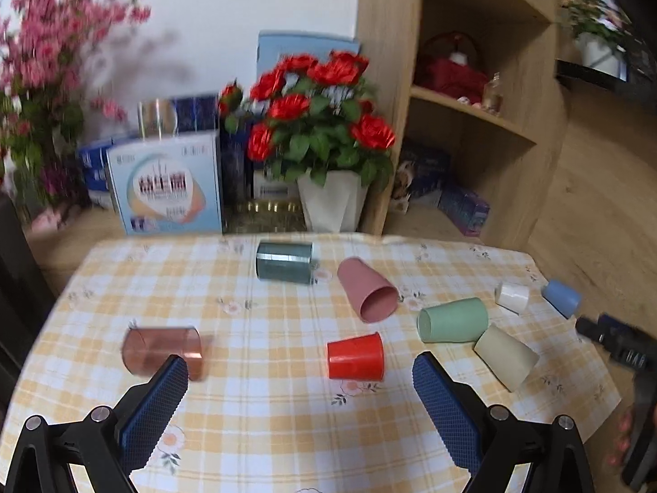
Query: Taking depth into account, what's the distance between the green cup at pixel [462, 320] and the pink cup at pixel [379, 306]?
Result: 14.1 cm
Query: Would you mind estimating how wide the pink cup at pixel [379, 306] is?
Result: 6.3 cm
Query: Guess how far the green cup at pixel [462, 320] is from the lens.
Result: 36.8 cm
